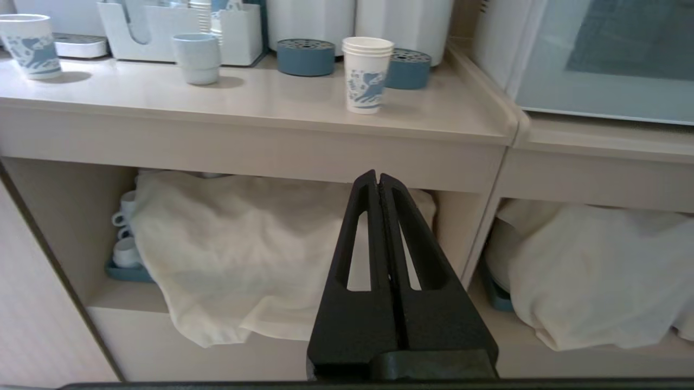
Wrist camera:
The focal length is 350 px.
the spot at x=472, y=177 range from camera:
22.0in.
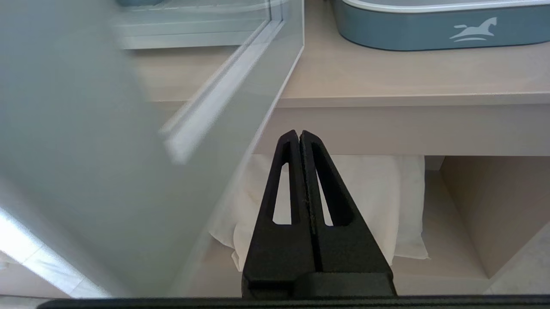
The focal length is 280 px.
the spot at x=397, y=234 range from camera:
26.2in.
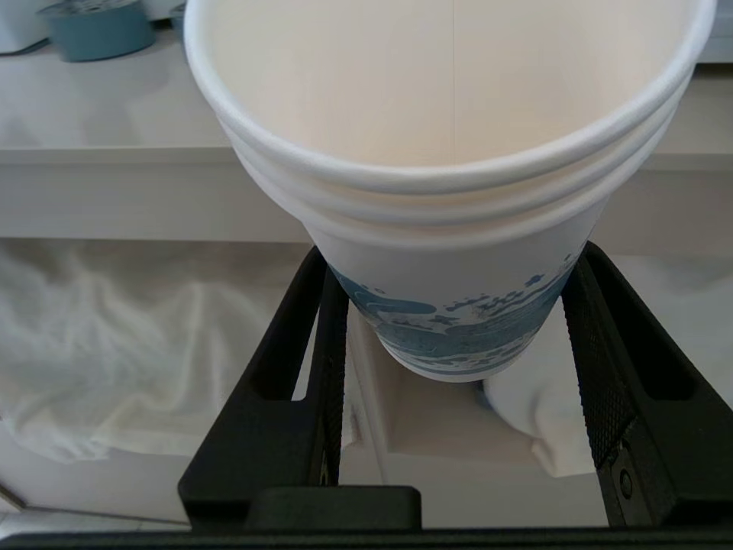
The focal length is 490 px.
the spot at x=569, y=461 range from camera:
25.5in.
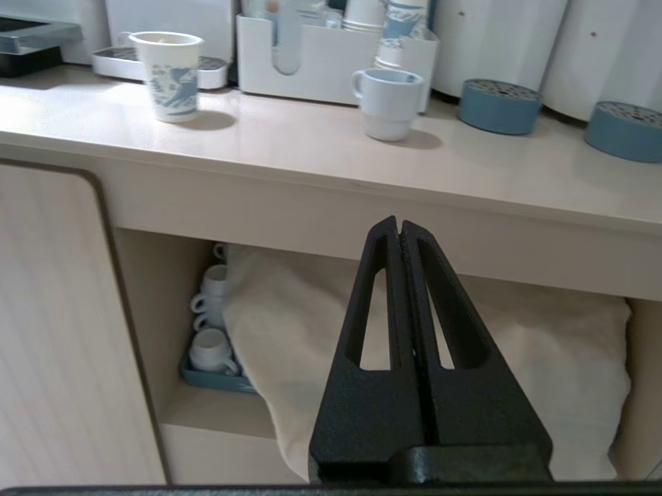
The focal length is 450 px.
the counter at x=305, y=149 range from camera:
20.5in.
